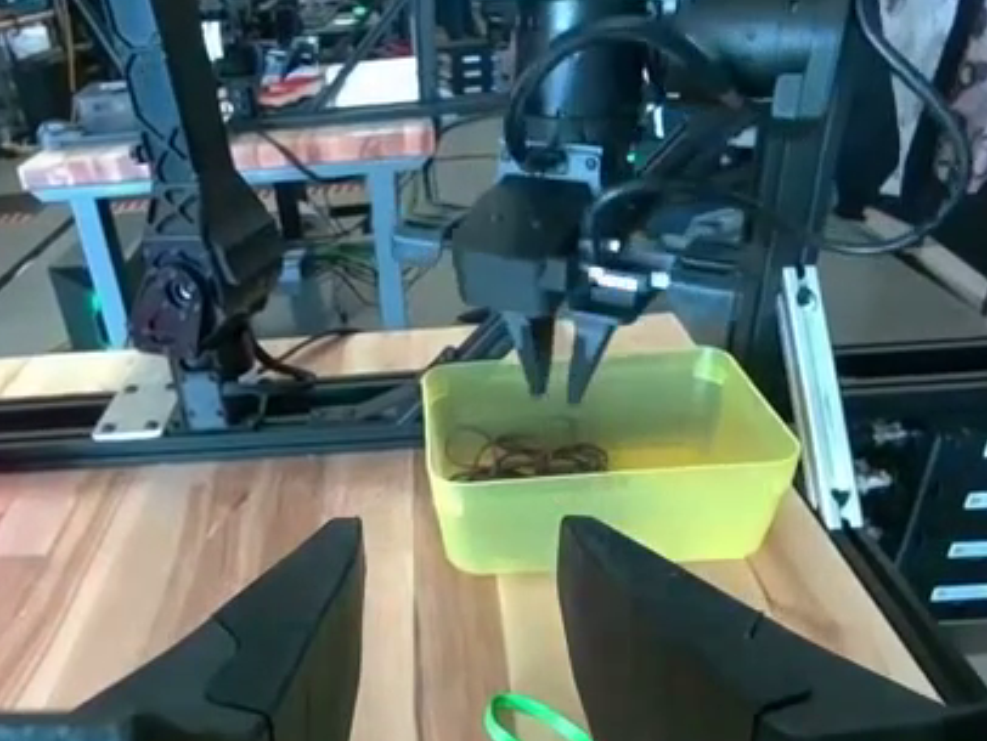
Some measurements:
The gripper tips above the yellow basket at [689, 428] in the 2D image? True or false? False.
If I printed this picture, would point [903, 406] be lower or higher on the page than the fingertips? In the picture, point [903, 406] appears higher than the fingertips.
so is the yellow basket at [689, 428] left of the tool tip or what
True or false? false
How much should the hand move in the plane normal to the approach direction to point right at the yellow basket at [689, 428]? The gripper should go 6.8 in right and 4.8 in down.
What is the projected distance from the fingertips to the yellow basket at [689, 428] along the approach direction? About 14.7 in, forward only.
